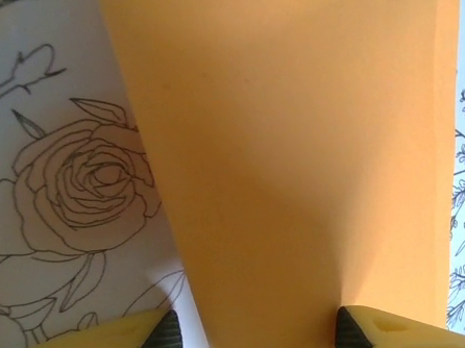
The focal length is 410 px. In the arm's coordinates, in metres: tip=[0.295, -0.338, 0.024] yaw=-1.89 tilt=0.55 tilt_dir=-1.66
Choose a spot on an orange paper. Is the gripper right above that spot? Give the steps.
Orange paper: at (285, 52)
Going straight down, the gripper lands at: (243, 310)
Error right in the picture ≈ 0.011 m
Error up in the picture ≈ 0.059 m
Picture right, in the arm's axes = (cos(yaw), sin(yaw)) = (cos(-1.89), sin(-1.89)) = (-0.314, -0.949)
Picture up, in the arm's axes = (-sin(yaw), cos(yaw)) = (0.949, -0.314)
Move = error right × picture right + error up × picture up = 0.011 × (-0.314, -0.949) + 0.059 × (0.949, -0.314) = (0.053, -0.029) m
New position = tip + move = (0.295, -0.338) + (0.053, -0.029) = (0.348, -0.367) m
Distance to move = √(0.053² + (-0.029)²) = 0.060 m
Lined up (within 0.02 m)? 0.060 ≥ 0.02, so no
